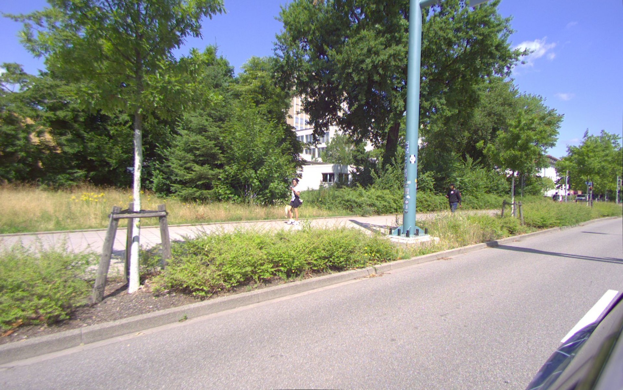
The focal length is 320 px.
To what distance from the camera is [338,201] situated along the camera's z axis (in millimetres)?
16370

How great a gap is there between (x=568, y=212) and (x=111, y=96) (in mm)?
18673

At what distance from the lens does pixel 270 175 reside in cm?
1552

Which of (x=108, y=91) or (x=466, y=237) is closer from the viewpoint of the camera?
(x=108, y=91)

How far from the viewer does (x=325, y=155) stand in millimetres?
62040

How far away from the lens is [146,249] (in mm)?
6800

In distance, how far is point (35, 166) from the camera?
20325 mm

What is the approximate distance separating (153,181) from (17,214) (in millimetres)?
8862

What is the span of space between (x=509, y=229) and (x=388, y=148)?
12411mm

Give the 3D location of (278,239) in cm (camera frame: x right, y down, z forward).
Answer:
(-55, 89, 624)

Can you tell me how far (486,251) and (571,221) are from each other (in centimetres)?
1037

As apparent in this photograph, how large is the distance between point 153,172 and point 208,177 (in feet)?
16.9

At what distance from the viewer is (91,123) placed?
19752mm

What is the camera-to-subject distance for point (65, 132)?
58.1 feet

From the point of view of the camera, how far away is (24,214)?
941cm

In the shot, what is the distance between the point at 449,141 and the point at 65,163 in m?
35.4

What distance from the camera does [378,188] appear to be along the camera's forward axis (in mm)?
18061

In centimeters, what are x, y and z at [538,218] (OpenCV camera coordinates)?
(945, 105, 1316)

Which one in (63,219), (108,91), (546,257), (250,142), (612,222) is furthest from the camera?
(612,222)

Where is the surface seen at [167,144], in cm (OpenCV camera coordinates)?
(-848, -273, 1958)

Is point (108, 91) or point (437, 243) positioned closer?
point (108, 91)

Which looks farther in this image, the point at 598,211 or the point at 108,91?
the point at 598,211

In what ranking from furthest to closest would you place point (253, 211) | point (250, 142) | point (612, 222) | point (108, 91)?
1. point (612, 222)
2. point (250, 142)
3. point (253, 211)
4. point (108, 91)
